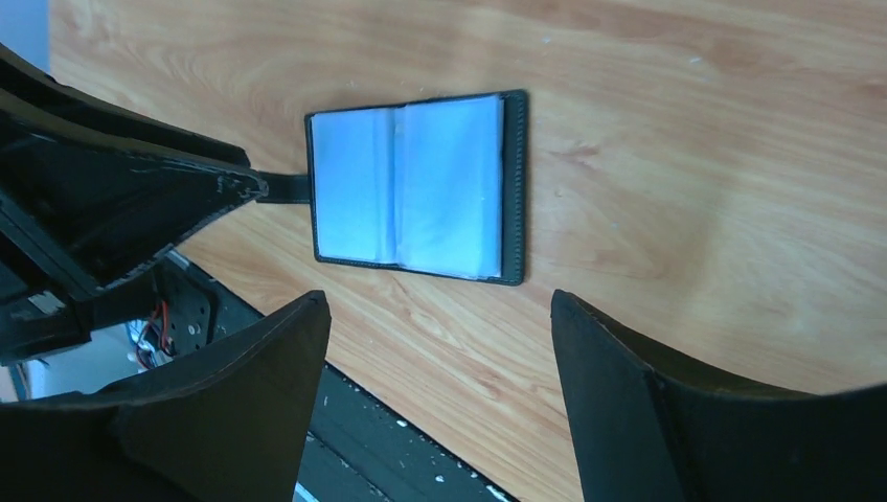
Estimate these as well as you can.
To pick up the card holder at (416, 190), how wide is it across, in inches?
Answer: 4 in
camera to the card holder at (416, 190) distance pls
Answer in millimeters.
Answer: 265 mm
